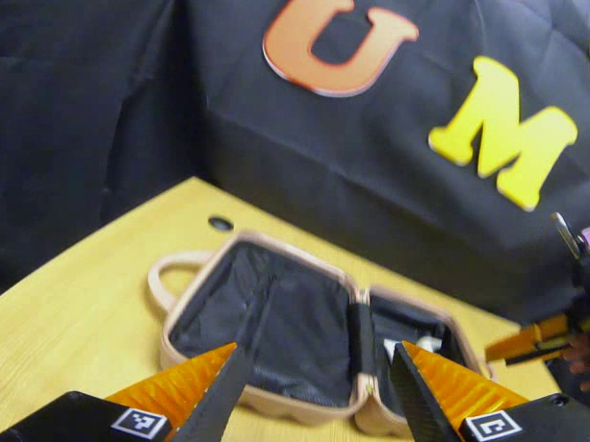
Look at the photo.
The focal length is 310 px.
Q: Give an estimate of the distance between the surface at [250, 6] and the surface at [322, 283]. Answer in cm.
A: Roughly 61.7 cm.
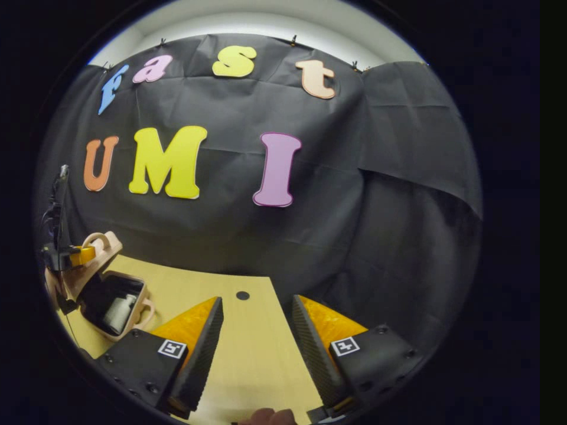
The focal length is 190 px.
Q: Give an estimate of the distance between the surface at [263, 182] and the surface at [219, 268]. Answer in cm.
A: Roughly 48.7 cm.
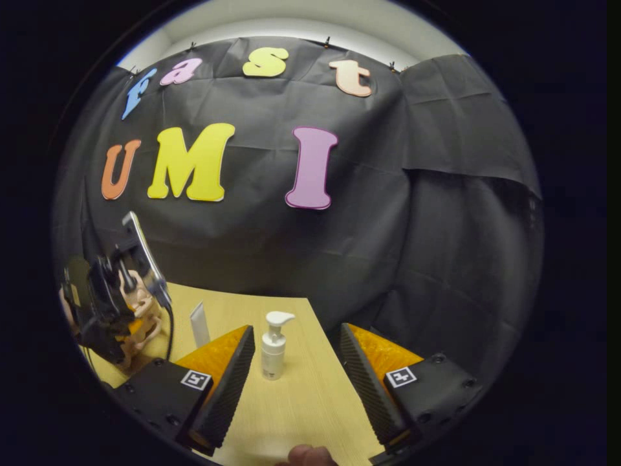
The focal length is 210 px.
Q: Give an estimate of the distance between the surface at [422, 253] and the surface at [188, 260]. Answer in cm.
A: Roughly 95.8 cm.
